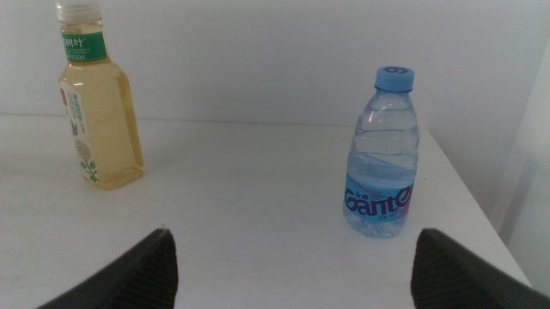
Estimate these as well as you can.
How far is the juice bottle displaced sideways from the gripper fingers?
About 193mm left, I think.
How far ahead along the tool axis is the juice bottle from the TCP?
296mm ahead.
